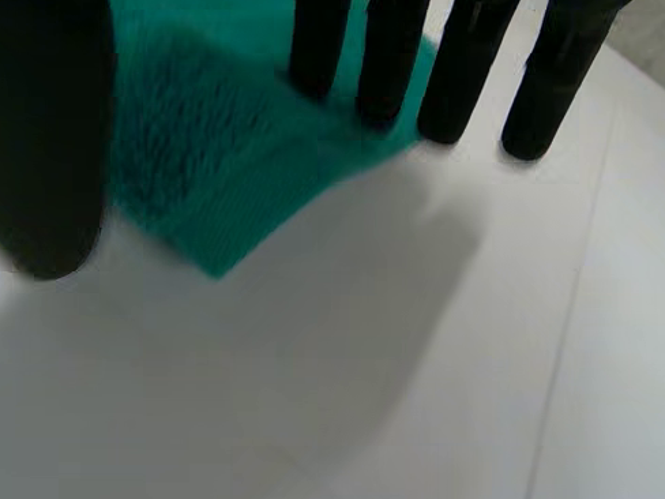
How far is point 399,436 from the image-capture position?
0.415 ft

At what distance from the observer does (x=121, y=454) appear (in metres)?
0.095

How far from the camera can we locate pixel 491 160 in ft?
0.761

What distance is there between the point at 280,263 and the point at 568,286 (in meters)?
0.118

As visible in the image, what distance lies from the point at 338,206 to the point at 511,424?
0.258 ft

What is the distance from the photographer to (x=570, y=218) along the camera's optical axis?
234 mm

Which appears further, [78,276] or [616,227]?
[616,227]

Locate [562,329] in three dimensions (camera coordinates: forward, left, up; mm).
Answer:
(183, -77, -27)

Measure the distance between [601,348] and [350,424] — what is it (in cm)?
11.0

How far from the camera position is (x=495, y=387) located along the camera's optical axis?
0.496 feet

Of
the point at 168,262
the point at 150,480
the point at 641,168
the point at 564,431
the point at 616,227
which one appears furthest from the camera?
the point at 641,168

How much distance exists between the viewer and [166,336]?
113mm

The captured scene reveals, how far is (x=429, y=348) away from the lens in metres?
0.148

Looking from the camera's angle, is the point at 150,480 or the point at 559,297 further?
the point at 559,297

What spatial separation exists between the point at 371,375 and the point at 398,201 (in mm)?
70

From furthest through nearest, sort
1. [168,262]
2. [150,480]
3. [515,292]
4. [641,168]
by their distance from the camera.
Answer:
[641,168] → [515,292] → [168,262] → [150,480]

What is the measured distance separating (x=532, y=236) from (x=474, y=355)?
0.244 ft

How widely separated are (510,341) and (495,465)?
0.043 metres

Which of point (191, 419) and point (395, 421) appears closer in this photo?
point (191, 419)

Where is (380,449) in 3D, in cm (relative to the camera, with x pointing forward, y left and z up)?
(12.2, -1.1, -4.5)

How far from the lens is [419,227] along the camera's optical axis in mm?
179

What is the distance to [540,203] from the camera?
22.9 cm

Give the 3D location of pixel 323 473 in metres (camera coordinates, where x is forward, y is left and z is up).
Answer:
(0.112, 0.002, -0.047)
